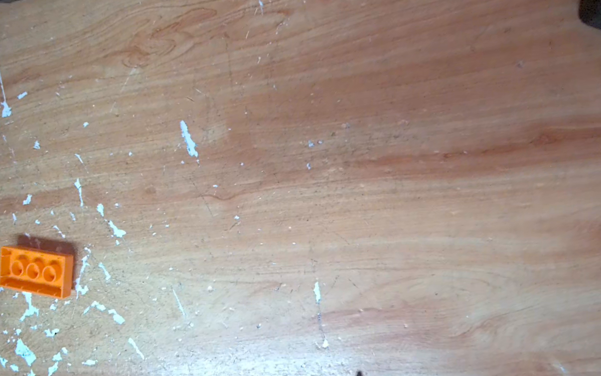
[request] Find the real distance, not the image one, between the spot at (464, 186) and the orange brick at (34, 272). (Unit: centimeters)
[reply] 32.9 cm.
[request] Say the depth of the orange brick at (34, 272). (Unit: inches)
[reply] 9.6 in.
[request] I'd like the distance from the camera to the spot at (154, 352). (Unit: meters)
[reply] 0.243 m.
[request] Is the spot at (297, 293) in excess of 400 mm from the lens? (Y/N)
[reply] N.
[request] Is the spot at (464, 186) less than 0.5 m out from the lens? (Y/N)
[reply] Y.
